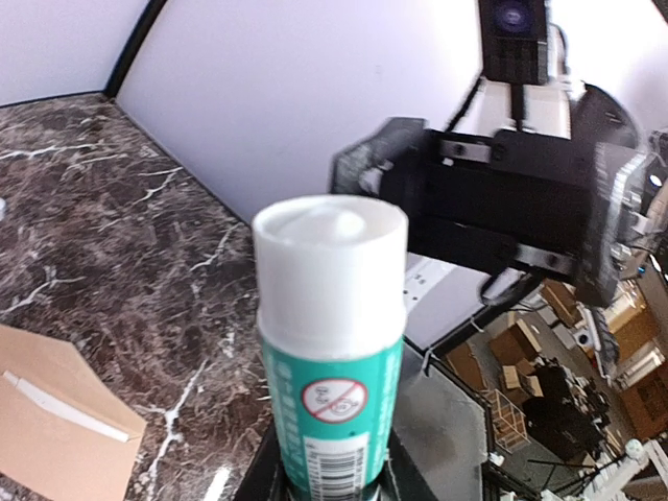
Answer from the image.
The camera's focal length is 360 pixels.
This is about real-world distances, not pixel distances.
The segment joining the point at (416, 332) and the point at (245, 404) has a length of 49.2 cm.
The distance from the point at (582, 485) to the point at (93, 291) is 357.6 cm.
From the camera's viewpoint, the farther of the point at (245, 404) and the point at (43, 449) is the point at (245, 404).
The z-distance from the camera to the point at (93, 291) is 38.8 cm.
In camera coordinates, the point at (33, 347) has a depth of 27.1 cm.
